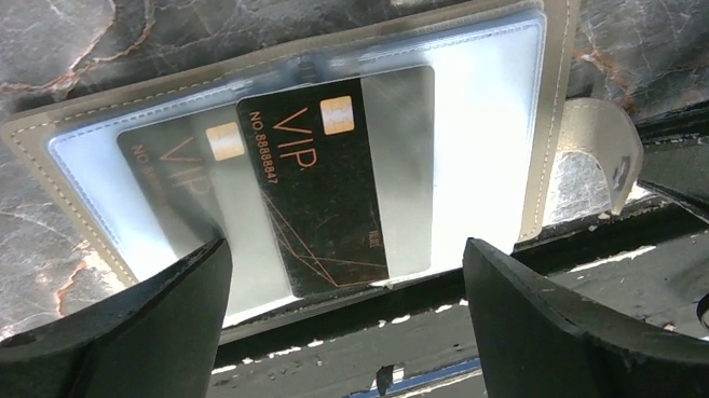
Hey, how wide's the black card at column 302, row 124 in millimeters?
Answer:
35 mm.
